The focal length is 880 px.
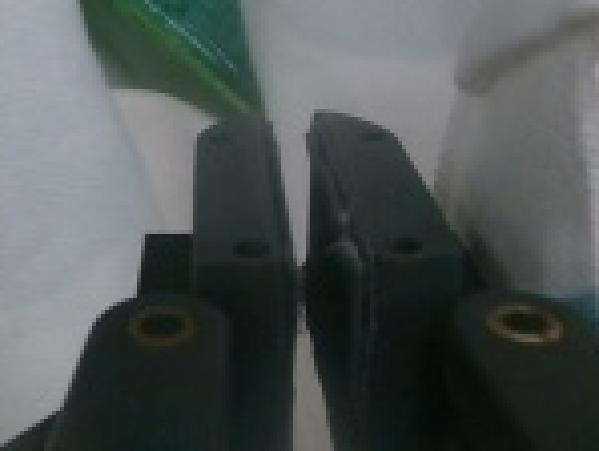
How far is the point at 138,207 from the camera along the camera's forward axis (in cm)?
13.8

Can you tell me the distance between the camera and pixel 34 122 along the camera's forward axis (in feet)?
0.444

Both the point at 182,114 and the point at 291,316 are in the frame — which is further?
the point at 182,114

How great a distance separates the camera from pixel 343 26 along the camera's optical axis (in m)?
0.133

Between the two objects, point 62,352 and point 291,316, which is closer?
point 291,316

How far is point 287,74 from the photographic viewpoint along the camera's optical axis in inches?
5.41

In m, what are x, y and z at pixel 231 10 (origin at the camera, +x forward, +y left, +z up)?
(0.176, 0.014, 0.044)

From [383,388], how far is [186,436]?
0.081 ft

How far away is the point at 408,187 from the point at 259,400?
26mm

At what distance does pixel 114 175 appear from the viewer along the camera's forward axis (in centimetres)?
13.7

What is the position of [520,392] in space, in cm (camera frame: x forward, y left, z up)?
(6.4, -1.5, -1.1)

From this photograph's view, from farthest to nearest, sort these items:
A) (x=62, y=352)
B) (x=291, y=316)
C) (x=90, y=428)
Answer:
(x=62, y=352), (x=291, y=316), (x=90, y=428)

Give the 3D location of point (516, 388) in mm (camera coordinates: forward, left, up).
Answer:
(65, -15, -11)

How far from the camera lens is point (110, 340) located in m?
0.068

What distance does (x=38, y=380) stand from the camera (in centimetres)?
11.4

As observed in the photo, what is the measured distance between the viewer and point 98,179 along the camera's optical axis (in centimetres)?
13.6

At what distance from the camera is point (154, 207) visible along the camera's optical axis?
0.140 metres

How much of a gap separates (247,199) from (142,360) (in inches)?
1.05

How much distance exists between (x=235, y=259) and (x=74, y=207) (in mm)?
63

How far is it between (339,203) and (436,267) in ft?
0.046

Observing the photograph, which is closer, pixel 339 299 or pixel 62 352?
pixel 339 299

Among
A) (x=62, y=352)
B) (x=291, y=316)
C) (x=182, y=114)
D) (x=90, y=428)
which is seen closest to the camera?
(x=90, y=428)
